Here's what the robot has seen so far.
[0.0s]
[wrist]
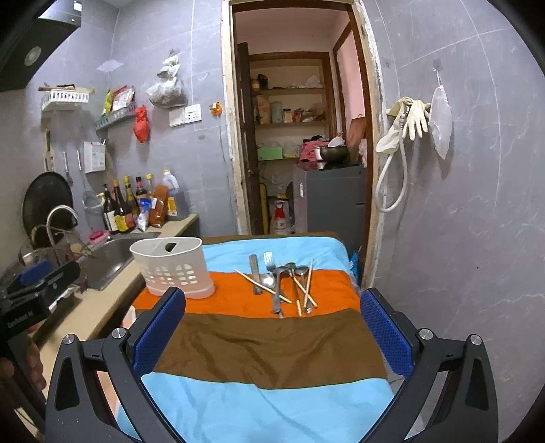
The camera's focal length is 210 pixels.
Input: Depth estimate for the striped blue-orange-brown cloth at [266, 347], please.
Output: 0.306 m
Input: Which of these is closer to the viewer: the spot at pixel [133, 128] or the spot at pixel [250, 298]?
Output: the spot at pixel [250, 298]
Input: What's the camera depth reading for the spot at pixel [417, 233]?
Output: 0.812 m
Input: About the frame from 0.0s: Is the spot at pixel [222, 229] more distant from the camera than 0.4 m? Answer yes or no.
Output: yes
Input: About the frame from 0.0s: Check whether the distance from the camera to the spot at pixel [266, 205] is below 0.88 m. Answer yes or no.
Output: no
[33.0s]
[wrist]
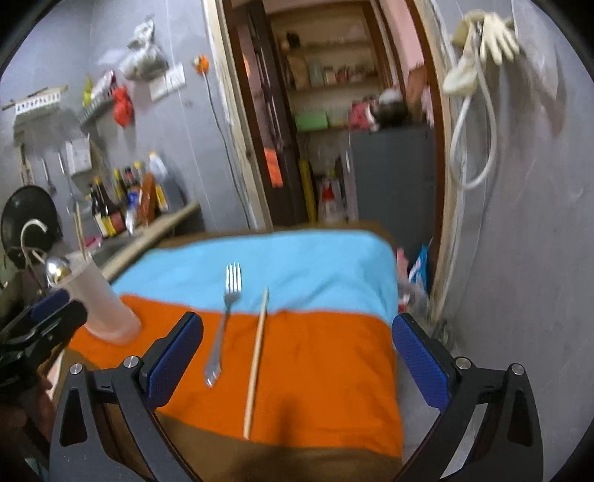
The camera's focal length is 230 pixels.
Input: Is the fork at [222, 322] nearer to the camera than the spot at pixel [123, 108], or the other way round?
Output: the fork at [222, 322]
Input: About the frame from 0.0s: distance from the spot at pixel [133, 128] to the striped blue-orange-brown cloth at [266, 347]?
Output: 1.106 m
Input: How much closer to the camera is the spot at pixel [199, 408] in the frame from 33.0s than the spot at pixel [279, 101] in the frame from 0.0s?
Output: 1.838 m
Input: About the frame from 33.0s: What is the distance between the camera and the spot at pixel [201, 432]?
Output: 0.138 m
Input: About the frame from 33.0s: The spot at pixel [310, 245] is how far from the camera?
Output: 0.347 m
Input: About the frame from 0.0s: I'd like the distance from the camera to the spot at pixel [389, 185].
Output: 0.933 m
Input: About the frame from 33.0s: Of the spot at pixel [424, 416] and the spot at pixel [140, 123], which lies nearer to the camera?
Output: the spot at pixel [424, 416]
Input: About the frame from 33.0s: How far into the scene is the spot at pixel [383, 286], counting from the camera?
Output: 0.277 m
